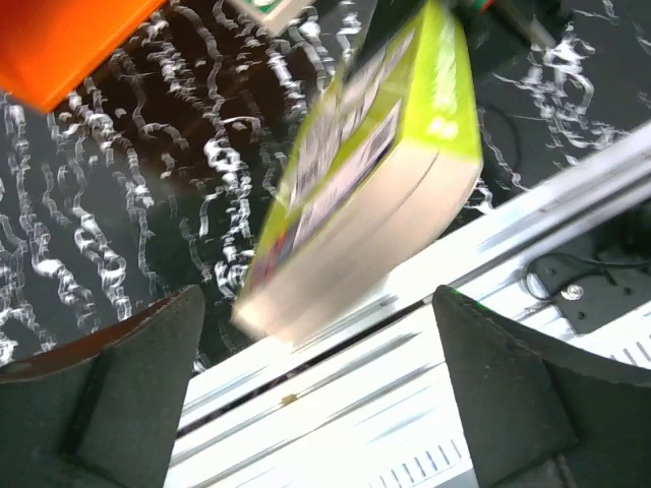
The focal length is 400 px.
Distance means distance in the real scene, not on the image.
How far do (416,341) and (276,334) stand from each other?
192 mm

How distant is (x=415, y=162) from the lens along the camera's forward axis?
109 mm

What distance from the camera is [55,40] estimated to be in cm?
44.2

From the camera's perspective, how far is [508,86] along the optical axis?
1.199 feet

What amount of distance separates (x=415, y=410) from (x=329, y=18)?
0.386 m

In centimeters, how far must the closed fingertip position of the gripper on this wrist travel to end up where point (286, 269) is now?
1.9

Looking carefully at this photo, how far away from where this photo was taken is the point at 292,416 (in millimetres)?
347

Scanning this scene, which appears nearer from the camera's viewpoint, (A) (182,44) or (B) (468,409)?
(B) (468,409)

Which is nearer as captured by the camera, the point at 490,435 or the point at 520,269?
the point at 490,435

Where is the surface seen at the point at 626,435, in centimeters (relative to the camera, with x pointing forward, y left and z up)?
(5.8, -4.4, -2.8)

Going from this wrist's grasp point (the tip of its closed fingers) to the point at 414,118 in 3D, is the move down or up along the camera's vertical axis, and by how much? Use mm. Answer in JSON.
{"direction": "up", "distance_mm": 57}

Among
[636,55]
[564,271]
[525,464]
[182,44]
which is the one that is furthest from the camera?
[182,44]

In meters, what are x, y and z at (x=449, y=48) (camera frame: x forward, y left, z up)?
(0.155, -0.048, 0.078)

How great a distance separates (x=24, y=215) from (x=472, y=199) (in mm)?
464

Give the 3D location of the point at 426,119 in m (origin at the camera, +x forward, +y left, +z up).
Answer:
(0.115, -0.029, 0.037)

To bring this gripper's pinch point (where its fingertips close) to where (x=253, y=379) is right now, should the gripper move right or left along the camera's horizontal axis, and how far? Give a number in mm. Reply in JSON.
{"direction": "left", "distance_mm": 65}

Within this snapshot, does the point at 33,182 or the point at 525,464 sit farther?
the point at 33,182

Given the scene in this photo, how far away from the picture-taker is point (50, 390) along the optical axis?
6.5cm

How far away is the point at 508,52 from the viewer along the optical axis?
182 mm

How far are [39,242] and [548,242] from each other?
502 millimetres

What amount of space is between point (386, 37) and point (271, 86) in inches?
9.41

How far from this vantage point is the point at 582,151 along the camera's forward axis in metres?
0.346

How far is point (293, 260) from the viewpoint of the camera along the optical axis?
0.153 meters

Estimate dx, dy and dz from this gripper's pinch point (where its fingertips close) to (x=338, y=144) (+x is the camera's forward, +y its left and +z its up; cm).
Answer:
(3.9, -0.7, 6.8)

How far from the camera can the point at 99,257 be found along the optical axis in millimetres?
403

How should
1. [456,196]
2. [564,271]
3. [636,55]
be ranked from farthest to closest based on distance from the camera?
[636,55] → [564,271] → [456,196]
